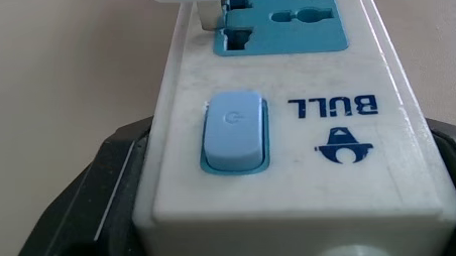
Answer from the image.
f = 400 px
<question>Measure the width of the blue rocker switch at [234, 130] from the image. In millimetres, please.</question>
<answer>11 millimetres, roughly.</answer>
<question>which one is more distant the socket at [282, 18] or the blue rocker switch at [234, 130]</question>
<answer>Farther: the socket</answer>
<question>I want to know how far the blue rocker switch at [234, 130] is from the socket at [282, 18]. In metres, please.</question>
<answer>About 0.048 metres.</answer>
